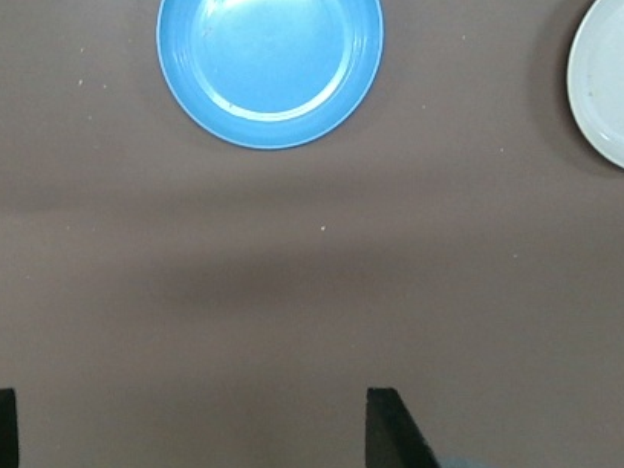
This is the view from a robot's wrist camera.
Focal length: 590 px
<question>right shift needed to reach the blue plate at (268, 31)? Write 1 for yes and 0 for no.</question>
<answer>1</answer>
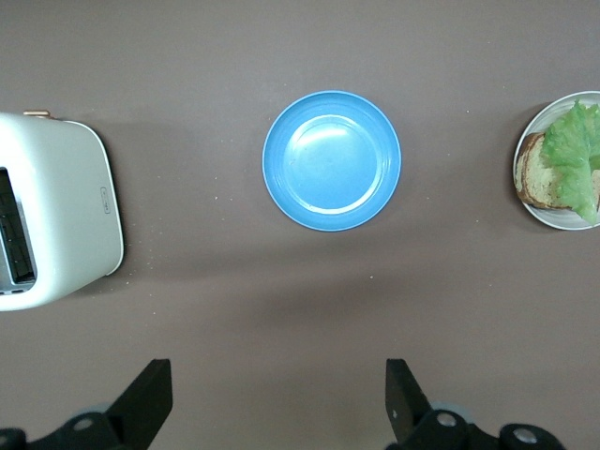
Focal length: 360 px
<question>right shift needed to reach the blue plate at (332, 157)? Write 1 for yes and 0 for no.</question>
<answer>1</answer>
